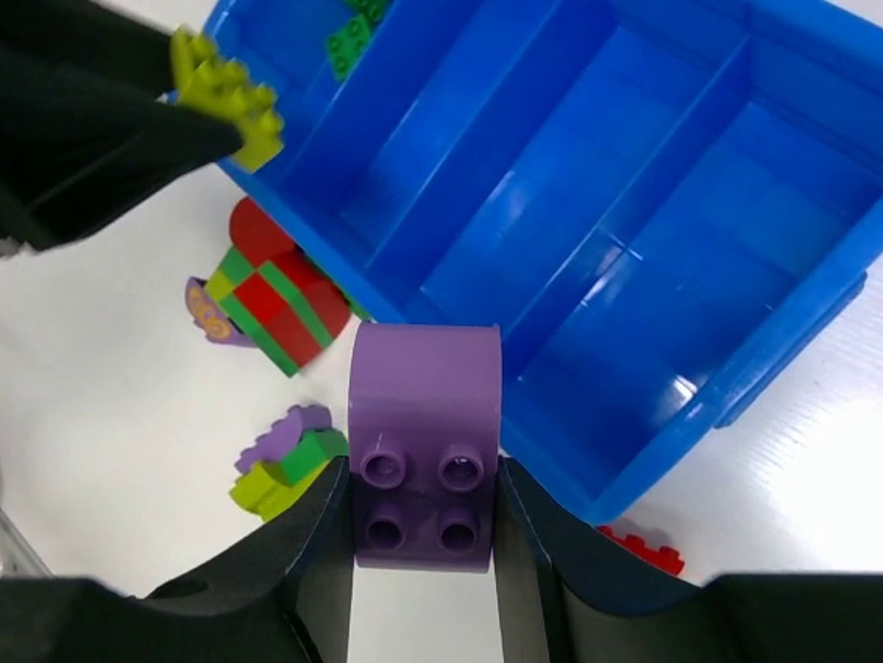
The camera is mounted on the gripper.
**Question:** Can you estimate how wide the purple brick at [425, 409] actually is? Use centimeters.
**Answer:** 3.1

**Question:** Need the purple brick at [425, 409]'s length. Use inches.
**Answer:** 2.2

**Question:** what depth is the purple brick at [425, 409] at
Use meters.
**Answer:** 0.126

